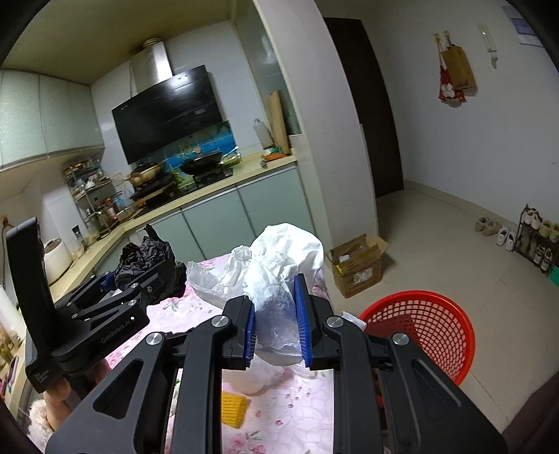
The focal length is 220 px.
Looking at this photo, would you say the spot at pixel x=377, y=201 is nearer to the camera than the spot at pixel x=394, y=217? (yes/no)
no
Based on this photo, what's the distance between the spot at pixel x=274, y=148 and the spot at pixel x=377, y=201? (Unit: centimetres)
122.6 cm
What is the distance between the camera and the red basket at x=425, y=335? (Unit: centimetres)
30.9 cm
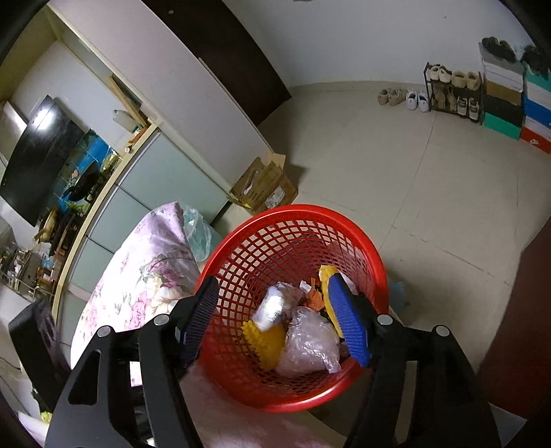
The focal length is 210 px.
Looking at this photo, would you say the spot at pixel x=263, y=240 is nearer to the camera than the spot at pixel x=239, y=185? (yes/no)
yes
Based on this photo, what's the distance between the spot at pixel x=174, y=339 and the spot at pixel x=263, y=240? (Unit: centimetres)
19.7 cm
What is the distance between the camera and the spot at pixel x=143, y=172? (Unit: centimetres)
99.4 cm
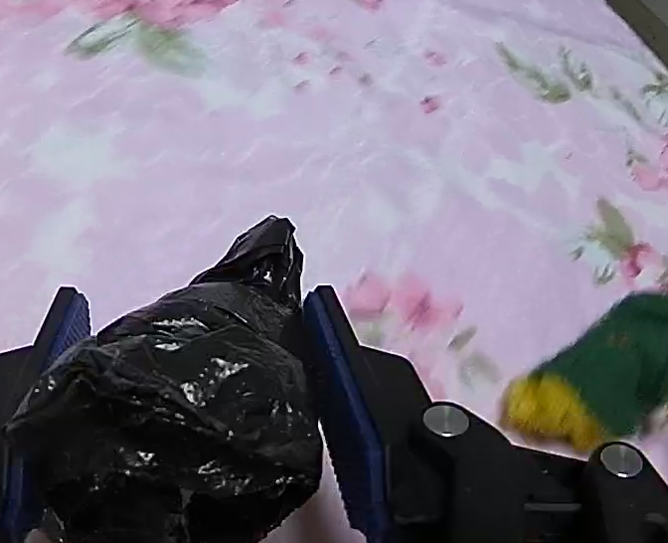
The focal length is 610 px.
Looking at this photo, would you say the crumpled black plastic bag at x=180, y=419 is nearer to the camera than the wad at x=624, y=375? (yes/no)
yes
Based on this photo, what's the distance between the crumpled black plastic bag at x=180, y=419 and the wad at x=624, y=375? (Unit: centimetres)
14.0 cm
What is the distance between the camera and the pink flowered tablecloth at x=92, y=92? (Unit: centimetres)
20.3 cm
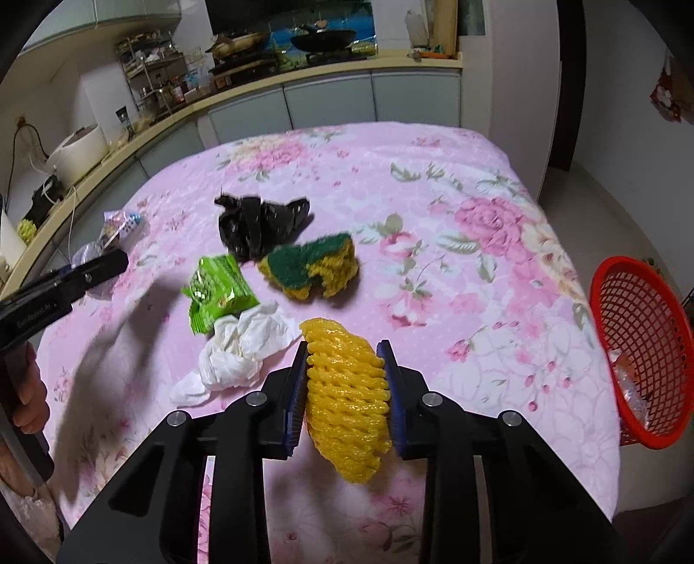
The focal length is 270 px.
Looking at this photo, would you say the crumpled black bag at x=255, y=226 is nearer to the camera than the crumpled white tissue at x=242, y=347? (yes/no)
no
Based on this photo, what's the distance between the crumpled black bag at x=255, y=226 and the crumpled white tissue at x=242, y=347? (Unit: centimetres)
9.5 cm
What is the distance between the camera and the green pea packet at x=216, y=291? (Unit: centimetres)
17.0 cm
